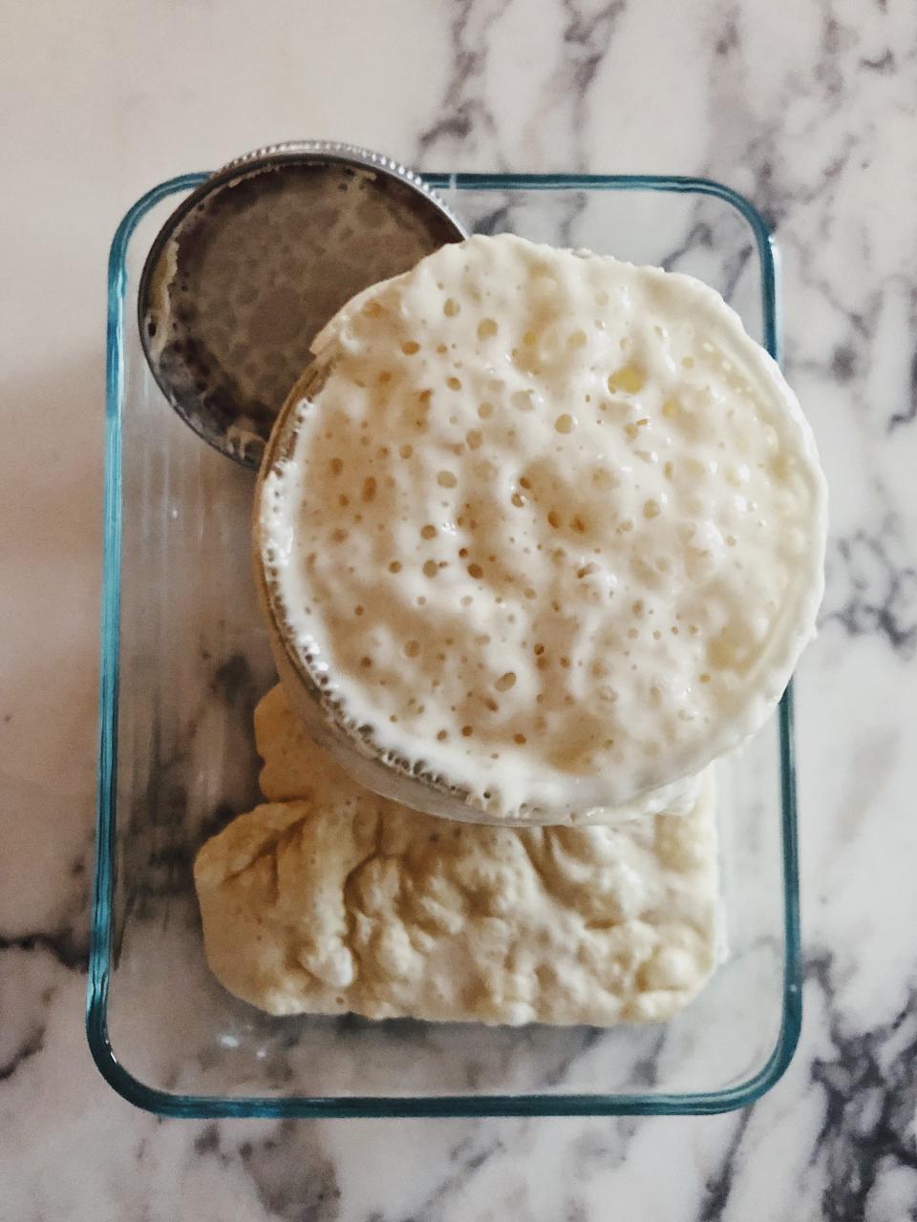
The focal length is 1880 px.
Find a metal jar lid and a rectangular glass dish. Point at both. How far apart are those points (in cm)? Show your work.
Metal jar lid: pixel (271, 275), depth ≈ 46.0 cm
Rectangular glass dish: pixel (212, 762), depth ≈ 47.6 cm
Offset across the image ≈ 12.2 cm
Depth offset = 47.6 - 46.0 = 1.6 cm
Total distance = sqrt(offset across the image^2 + depth offset^2) = sqrt(12.2^2 + 1.6^2) = 12.3 cm
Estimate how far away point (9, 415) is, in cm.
49.8
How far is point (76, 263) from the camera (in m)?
0.501
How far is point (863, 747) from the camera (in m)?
0.509
